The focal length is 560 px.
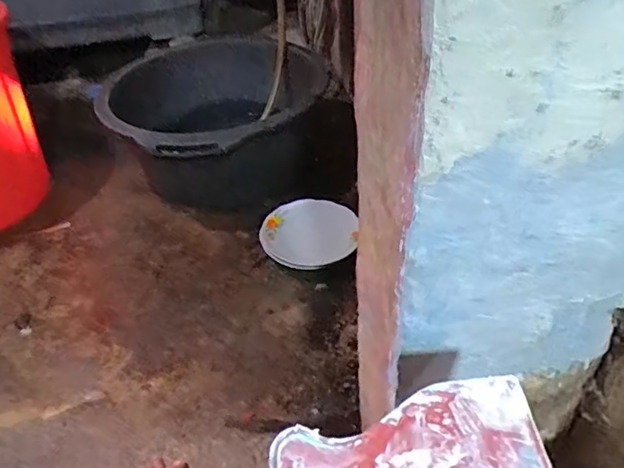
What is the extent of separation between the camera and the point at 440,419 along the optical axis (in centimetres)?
30.6

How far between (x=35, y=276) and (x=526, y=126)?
1.22 m

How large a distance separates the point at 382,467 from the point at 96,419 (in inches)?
28.54

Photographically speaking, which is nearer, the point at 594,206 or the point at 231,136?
the point at 594,206

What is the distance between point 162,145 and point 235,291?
1.183 ft

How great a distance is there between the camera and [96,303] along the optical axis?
1140 mm

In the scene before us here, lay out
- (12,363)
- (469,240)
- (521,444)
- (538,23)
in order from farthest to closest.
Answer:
(12,363) → (469,240) → (521,444) → (538,23)

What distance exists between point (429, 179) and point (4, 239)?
1075 mm

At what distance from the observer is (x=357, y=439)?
305mm

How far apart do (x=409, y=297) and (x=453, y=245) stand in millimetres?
54

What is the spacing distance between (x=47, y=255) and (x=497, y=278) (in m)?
1.13

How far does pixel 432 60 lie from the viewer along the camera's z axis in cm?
27.2

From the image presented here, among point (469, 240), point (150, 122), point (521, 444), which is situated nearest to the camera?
point (521, 444)

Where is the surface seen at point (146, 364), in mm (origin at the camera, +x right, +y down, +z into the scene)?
(-291, 229, 986)

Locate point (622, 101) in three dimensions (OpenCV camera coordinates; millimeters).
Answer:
(166, -71, 301)

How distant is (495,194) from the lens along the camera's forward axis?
0.33 m

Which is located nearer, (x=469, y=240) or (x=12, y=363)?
(x=469, y=240)

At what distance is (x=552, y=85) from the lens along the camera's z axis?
0.29 m

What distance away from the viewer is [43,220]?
1.20m

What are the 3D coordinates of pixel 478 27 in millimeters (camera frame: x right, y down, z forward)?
(77, -96, 260)

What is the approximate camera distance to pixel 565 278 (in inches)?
15.57

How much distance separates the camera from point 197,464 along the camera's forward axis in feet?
2.70

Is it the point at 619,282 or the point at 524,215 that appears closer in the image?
the point at 524,215
